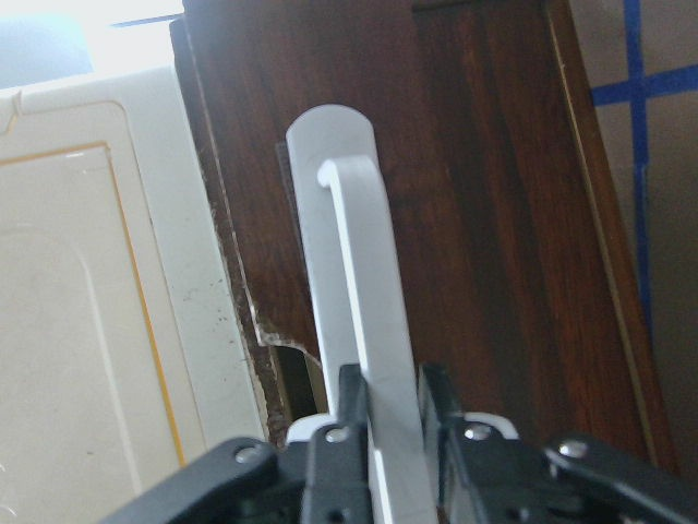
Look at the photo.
dist point (x=491, y=114) to point (x=38, y=333) (millimetres)	243
camera-to-point (x=38, y=333) distance (millimetres)	235
point (x=597, y=237)–point (x=639, y=197) distance (millimetres)	28
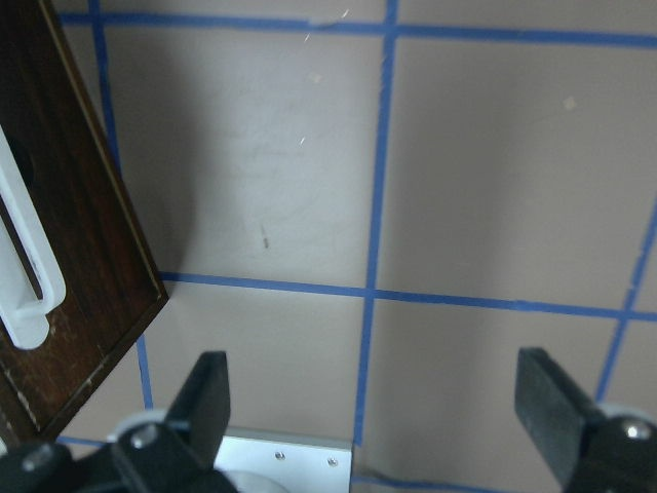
dist point (x=303, y=250) to point (x=384, y=443) (millimetres)	249
camera-to-point (x=205, y=276) distance (millimetres)	474
point (x=455, y=353)–point (x=331, y=435) distance (millimetres)	174
